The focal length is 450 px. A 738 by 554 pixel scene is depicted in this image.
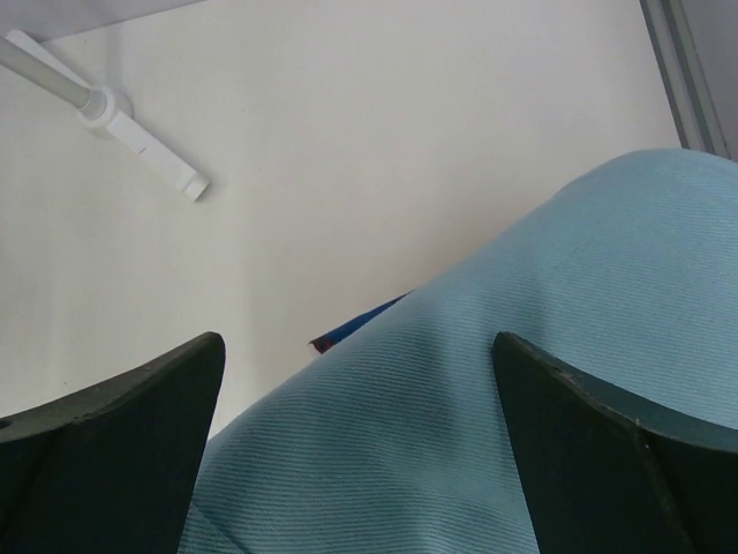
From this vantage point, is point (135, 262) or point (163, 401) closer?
point (163, 401)

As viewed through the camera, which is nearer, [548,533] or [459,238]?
[548,533]

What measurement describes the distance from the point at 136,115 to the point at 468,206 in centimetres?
41.0

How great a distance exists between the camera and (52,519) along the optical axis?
6.7cm

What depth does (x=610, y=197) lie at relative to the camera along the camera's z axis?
0.613 feet

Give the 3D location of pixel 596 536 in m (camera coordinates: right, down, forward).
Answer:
(0.043, 0.048, 0.084)

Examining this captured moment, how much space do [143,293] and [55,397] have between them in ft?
0.476

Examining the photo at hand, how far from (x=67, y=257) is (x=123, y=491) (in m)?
0.528

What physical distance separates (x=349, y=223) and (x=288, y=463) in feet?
1.126

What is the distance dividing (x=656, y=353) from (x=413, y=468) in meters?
0.095

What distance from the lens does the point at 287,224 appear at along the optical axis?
18.65 inches

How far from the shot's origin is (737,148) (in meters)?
0.423

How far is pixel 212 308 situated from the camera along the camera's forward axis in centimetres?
47.0

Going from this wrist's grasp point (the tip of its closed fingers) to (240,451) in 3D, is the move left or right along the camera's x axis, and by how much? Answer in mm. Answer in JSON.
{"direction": "left", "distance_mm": 36}

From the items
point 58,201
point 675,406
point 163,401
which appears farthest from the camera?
point 58,201

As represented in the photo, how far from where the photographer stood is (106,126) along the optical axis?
20.48 inches

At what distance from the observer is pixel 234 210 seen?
489 millimetres

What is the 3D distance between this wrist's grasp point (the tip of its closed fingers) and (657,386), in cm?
10.6

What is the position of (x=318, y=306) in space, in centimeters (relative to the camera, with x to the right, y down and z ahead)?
(-5.0, 2.5, 44.9)

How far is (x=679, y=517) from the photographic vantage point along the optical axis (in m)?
0.063

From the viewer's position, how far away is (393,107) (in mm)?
480

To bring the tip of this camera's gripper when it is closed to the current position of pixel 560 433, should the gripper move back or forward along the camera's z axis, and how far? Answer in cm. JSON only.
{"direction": "back", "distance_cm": 5.0}

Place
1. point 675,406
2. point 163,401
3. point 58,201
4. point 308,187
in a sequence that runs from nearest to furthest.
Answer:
1. point 163,401
2. point 675,406
3. point 308,187
4. point 58,201

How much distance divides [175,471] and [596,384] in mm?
101

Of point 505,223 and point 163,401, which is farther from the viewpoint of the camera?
point 505,223

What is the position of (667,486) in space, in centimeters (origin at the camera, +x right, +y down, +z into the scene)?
(4.3, 3.0, 6.5)

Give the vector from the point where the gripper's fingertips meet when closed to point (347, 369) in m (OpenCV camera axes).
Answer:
(-0.003, 0.010, 0.003)
